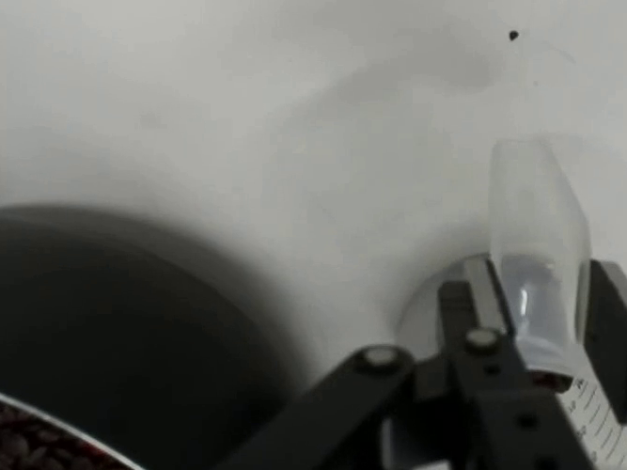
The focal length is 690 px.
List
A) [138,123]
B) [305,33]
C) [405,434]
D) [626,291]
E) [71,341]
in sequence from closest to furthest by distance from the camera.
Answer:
[405,434] < [626,291] < [71,341] < [305,33] < [138,123]

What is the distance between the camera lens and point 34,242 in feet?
0.810

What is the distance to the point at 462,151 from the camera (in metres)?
0.237

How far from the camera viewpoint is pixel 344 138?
24.3 centimetres

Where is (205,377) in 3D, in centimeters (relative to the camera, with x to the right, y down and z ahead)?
(-3.2, 4.4, 21.9)

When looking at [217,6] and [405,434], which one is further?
[217,6]

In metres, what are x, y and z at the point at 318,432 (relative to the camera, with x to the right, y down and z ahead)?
(0.001, 0.029, 0.101)

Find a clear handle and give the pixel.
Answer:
[530,194]

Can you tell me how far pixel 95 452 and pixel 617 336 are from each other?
25.3 centimetres

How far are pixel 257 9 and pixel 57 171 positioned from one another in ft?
0.328

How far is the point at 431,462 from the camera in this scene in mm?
120

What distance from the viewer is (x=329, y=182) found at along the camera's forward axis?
0.253 meters

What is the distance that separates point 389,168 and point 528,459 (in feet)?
0.547

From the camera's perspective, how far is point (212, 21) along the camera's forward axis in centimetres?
23.4

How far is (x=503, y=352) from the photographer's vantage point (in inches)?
4.77

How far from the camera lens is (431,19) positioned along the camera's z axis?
8.62 inches

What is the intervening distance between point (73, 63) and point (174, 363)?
0.111m

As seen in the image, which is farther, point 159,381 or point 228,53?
point 228,53
